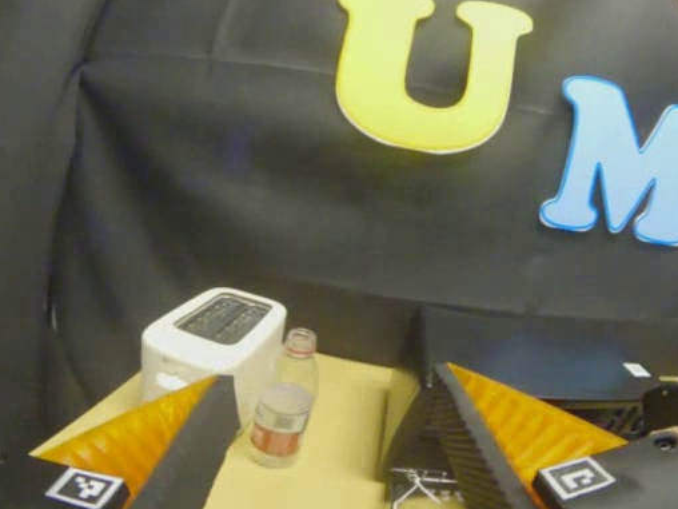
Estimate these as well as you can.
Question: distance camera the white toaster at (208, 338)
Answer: Roughly 506mm.

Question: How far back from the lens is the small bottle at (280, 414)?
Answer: Roughly 460mm.

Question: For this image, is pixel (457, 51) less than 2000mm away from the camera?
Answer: Yes.

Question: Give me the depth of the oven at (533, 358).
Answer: Roughly 510mm.

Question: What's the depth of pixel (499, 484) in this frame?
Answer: Roughly 82mm.

